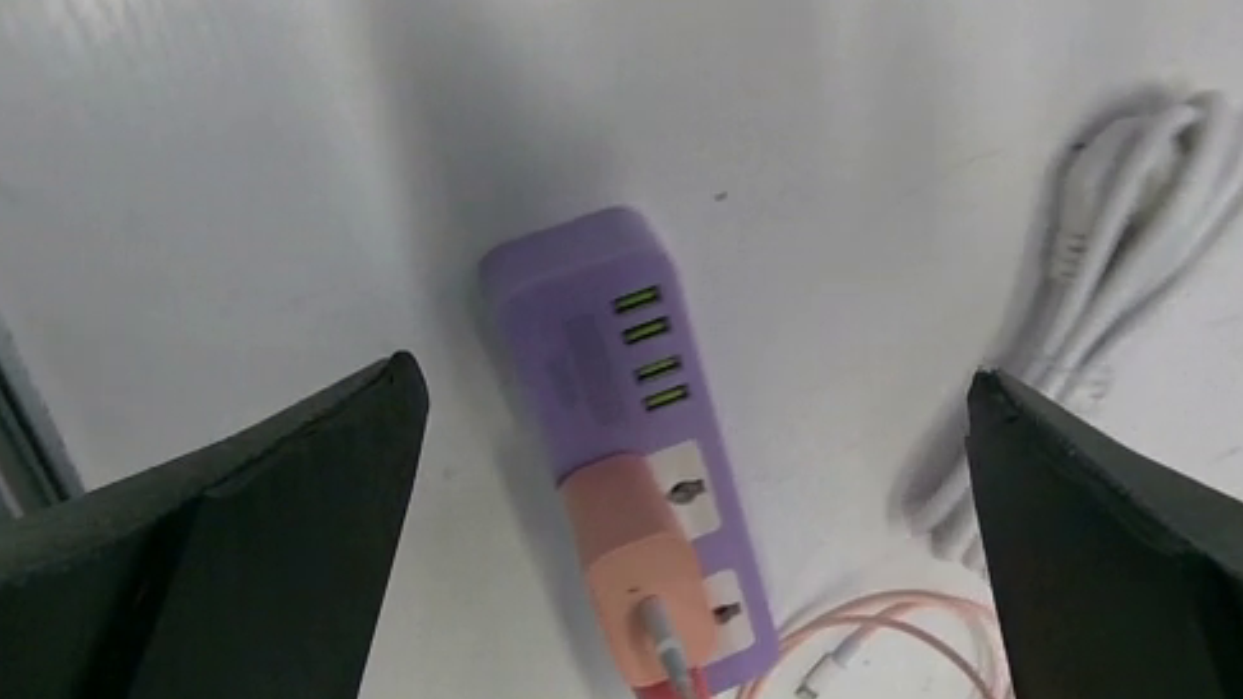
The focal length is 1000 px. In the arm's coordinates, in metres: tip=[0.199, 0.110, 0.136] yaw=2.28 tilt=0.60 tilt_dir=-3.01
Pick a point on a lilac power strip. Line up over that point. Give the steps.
Lilac power strip: pixel (588, 302)
Where the gripper would land: (537, 150)
Gap right in the picture ≈ 0.006 m
Gap up in the picture ≈ -0.031 m
Picture right, in the arm's axes = (cos(yaw), sin(yaw)) = (cos(2.28), sin(2.28)) = (-0.651, 0.759)
Picture up, in the arm's axes = (-sin(yaw), cos(yaw)) = (-0.759, -0.651)
Move = gap right × picture right + gap up × picture up = 0.006 × (-0.651, 0.759) + (-0.031) × (-0.759, -0.651) = (0.020, 0.025) m
New position = tip + move = (0.199, 0.110) + (0.020, 0.025) = (0.219, 0.135) m
Distance to move = √(0.020² + 0.025²) = 0.032 m
Lined up to begin with (within 0.02 m)? 0.032 ≥ 0.02, so no
